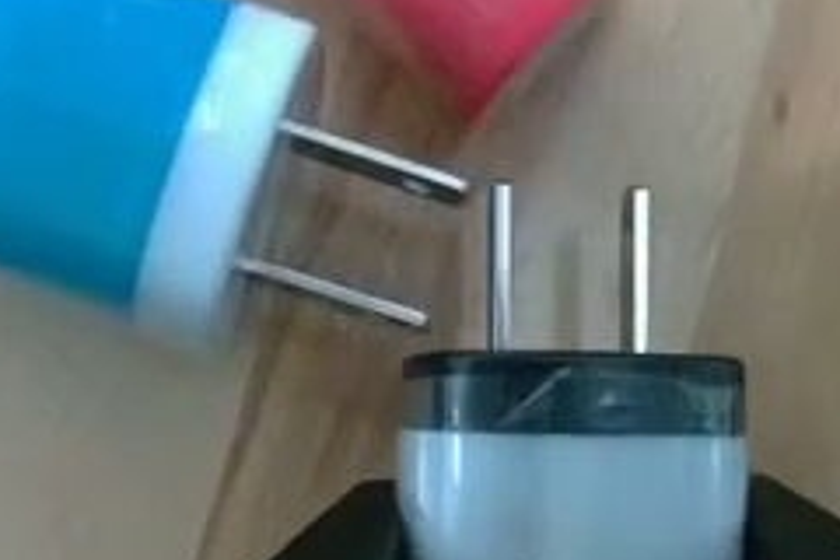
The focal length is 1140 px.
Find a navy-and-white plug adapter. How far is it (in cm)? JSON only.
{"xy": [572, 463], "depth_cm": 8.5}
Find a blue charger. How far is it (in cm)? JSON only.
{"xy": [50, 124], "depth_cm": 8.4}
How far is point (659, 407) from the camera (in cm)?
8.6
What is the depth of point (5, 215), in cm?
8.4
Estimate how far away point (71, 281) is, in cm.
8.6
